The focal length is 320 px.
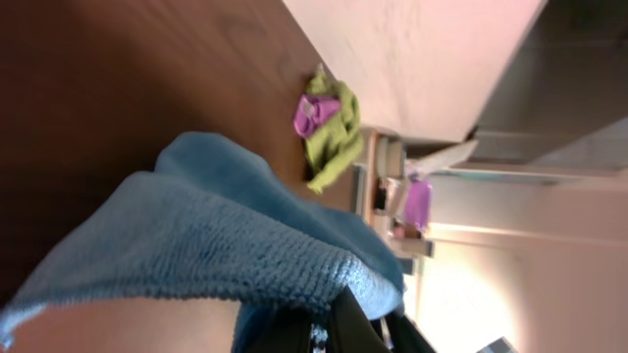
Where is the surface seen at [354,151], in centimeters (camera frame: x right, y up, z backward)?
(7.5, 5.1, -62.7)

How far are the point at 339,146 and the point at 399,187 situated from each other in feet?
2.825

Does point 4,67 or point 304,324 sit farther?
point 4,67

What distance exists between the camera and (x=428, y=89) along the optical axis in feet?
2.739

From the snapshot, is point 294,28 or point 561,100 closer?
point 294,28

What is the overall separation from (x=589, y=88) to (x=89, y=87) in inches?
82.68

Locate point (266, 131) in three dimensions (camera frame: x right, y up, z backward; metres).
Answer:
(-0.069, 0.062, -0.438)

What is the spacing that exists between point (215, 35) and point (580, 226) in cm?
349.7

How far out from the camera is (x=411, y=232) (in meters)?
1.923

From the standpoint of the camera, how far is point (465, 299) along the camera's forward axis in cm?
308.3

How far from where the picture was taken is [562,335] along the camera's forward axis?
278.4 centimetres

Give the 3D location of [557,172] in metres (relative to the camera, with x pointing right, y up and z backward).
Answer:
(1.610, 0.035, -2.106)

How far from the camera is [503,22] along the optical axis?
0.527m

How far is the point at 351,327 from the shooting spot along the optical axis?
62 millimetres

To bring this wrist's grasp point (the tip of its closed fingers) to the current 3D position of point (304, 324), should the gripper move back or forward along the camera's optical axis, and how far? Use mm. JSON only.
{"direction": "back", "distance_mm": 29}

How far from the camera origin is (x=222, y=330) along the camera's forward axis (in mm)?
367

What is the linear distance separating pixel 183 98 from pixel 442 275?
337.9 centimetres

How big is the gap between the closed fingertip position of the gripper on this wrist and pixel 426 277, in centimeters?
347.4

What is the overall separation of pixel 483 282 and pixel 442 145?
2.171m

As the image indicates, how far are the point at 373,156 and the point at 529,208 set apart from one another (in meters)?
2.374

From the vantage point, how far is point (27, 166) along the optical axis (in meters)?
0.175

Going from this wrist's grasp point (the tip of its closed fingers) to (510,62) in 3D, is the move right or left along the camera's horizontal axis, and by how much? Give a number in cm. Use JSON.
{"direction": "right", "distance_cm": 40.9}

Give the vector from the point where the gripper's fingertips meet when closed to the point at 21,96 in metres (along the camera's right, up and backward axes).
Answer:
(-0.159, 0.077, -0.075)

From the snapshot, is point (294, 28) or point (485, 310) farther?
point (485, 310)

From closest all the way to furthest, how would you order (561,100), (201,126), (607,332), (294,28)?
(201,126), (294,28), (561,100), (607,332)

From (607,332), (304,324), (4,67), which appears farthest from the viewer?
(607,332)

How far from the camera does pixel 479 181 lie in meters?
3.044
